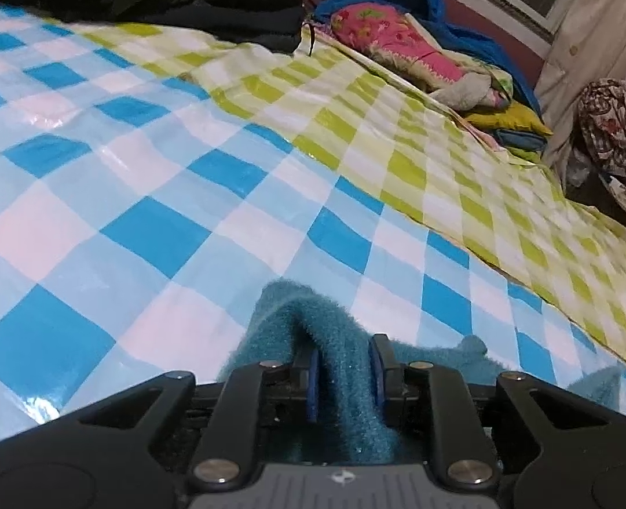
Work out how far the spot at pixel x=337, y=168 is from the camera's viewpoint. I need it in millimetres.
Around 453mm.
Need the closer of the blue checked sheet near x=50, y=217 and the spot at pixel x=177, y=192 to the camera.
The blue checked sheet near x=50, y=217.
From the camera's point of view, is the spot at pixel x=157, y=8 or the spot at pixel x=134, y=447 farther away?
The spot at pixel x=157, y=8.
